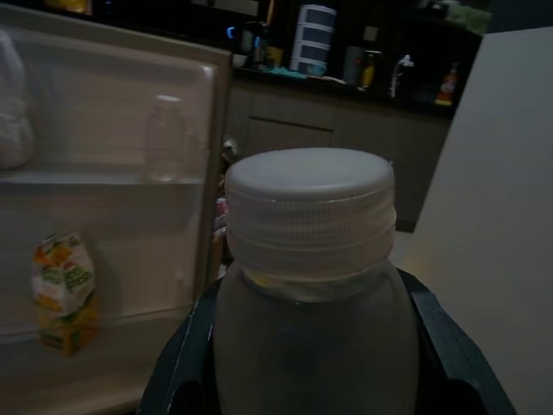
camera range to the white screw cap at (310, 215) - 2.4 in
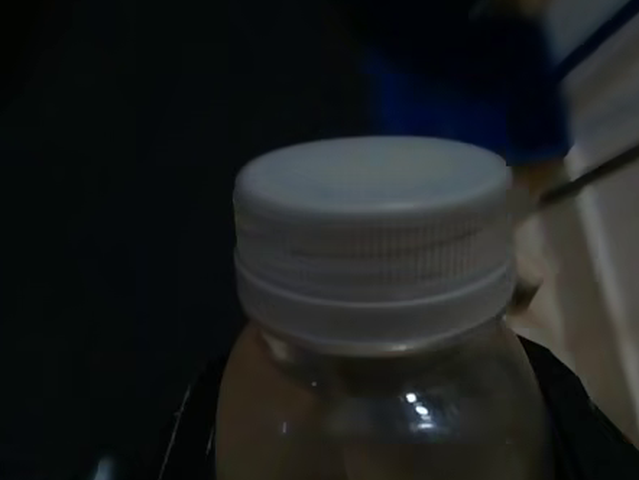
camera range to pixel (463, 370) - 2.6 in
